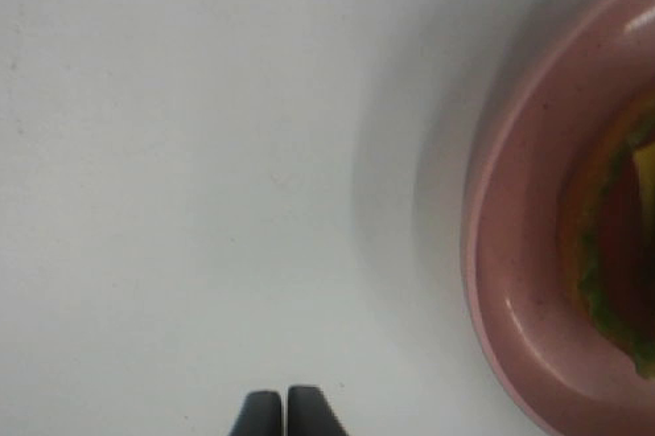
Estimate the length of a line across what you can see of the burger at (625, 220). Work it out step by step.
Physical size ≈ 8.9 cm
Edges: (625, 106), (625, 353)
Size in the image = 353 - 106 = 247 px
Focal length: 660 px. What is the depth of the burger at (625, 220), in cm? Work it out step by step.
Distance = focal length × physical size / size in the image = 660 × 8.9 / 247 = 23.8 cm
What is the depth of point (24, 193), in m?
0.23
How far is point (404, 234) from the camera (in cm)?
24.9
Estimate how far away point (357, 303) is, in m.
0.26
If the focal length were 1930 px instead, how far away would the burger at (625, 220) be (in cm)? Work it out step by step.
Distance = focal length × physical size / size in the image = 1930 × 8.9 / 247 = 69.5 cm
